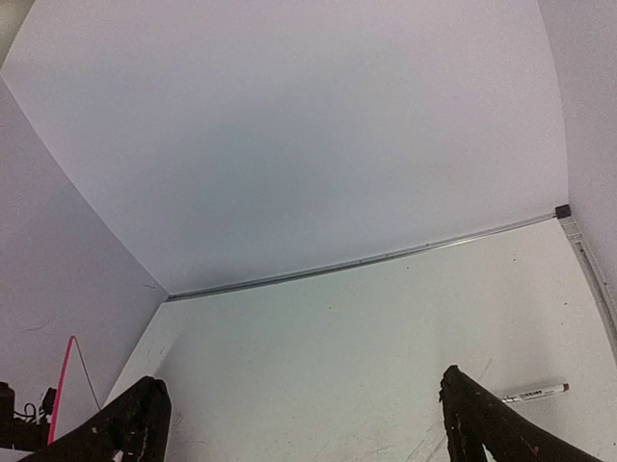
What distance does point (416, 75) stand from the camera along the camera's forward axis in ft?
1.482

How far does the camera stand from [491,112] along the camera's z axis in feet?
1.480

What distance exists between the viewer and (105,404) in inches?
29.52

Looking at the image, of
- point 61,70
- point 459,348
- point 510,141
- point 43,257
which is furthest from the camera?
point 43,257

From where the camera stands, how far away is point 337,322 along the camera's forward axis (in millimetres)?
601

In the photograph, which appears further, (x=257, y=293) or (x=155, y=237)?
(x=155, y=237)

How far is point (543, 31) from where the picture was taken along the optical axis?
1.110 ft

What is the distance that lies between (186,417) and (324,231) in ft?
1.613

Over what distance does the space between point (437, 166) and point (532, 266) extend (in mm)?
241

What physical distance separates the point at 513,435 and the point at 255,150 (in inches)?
24.22

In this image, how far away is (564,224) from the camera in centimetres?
47.4

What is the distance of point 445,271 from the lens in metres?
0.559

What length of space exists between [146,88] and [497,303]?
2.471ft

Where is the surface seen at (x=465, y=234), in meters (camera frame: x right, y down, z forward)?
(0.325, 0.004, 0.609)

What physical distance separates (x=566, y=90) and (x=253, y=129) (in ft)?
1.781

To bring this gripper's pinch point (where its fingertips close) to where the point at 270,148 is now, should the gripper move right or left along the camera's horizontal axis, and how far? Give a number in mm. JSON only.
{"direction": "left", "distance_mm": 61}

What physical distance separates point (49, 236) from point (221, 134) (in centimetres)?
59.9

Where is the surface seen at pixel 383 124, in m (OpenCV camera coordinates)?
(0.135, -0.180, 0.522)

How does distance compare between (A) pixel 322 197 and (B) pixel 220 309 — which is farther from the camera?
(B) pixel 220 309

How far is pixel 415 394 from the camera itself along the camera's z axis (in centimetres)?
41.4

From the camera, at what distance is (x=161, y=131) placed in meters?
0.642

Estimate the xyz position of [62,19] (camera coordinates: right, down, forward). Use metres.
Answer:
(-0.533, -0.474, 0.497)

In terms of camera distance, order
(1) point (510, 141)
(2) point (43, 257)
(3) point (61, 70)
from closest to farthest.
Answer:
(1) point (510, 141) → (3) point (61, 70) → (2) point (43, 257)

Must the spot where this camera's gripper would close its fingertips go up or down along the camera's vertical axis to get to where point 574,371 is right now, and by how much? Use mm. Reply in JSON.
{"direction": "down", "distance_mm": 128}

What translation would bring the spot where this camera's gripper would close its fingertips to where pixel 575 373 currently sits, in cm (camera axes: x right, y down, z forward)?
(34.9, 13.1, 20.5)

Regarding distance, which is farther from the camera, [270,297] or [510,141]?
[270,297]

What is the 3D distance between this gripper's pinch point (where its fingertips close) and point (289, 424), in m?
0.459
